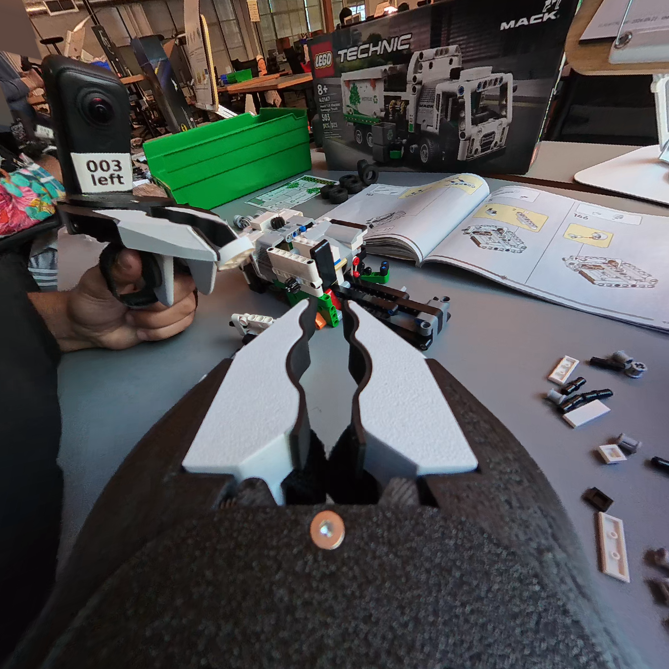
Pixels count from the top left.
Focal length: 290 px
Seen from the camera, the green bin at pixel (x=228, y=158) lies at a depth of 50.0 centimetres.
The open instruction booklet at pixel (x=508, y=231) has a depth from the camera of 29.1 centimetres.
Measured from the camera, the spot at (x=342, y=43) is 42.8 centimetres away.
Between the spot at (x=534, y=151) and the spot at (x=425, y=339), the greater distance from the camera belongs to the spot at (x=534, y=151).
From the viewpoint, the spot at (x=387, y=170) is farther than the small white sub-assembly at pixel (x=250, y=320) by approximately 28.3 centimetres.
Between the spot at (x=319, y=47) and the spot at (x=18, y=524), the one closer to the camera is the spot at (x=18, y=524).
The distance from the camera to the spot at (x=376, y=82) comes out to 43.7 centimetres.
